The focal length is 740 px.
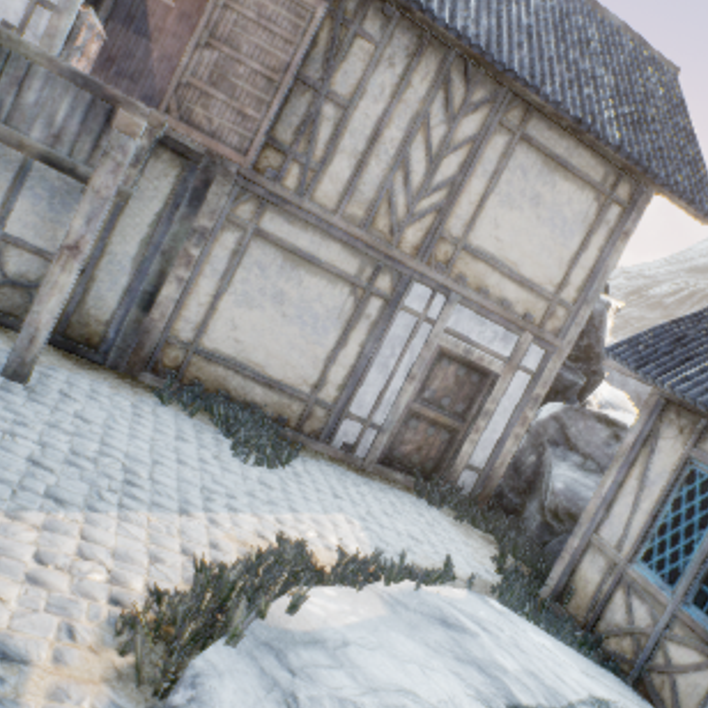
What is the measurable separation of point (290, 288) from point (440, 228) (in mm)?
2275

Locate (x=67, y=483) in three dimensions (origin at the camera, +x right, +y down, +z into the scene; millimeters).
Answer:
(-2249, 1057, 6193)

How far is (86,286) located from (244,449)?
2.83m

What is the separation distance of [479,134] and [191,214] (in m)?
4.06

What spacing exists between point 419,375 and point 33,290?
5146 mm

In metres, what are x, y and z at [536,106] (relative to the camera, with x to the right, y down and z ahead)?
(2.65, -3.50, 10.37)

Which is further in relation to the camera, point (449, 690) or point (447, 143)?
point (447, 143)

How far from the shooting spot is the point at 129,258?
9669mm

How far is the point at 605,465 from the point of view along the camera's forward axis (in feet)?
36.9

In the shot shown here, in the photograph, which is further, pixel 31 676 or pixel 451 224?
pixel 451 224

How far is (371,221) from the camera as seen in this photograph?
33.7ft

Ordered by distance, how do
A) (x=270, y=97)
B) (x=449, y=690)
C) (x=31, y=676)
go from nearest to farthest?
(x=31, y=676) < (x=449, y=690) < (x=270, y=97)

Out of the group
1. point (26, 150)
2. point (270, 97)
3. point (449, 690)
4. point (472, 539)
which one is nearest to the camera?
point (449, 690)

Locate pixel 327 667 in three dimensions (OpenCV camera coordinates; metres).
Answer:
(-0.13, 1.87, 4.34)

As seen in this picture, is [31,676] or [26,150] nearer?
[31,676]

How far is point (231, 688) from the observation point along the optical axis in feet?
12.4

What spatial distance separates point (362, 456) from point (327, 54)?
18.2ft

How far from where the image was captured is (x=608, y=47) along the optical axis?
12449 mm

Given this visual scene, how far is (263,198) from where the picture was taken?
32.3ft

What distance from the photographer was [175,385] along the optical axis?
10.1 m

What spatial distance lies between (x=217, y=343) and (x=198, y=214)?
1.69 meters

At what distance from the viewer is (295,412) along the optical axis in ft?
34.9

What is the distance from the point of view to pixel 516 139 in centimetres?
1042
